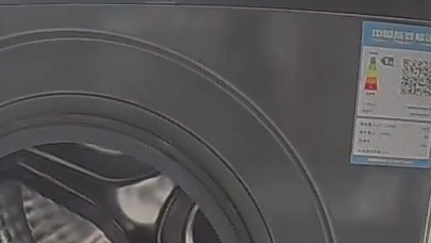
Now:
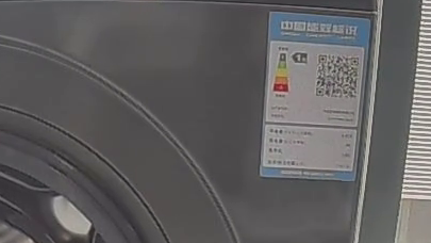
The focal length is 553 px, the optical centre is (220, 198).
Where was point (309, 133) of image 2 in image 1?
[393, 126]
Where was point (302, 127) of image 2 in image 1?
[388, 121]
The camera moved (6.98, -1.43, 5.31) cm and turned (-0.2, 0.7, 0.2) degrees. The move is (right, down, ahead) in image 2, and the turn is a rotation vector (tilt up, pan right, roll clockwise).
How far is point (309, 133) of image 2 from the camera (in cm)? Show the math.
Same point in image 1: (393, 126)
Lens distortion: too large to triangulate
Estimated depth ≈ 37.1 cm
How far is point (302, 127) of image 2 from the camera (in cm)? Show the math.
Same point in image 1: (388, 121)
Lens distortion: too large to triangulate
Estimated depth ≈ 36.9 cm
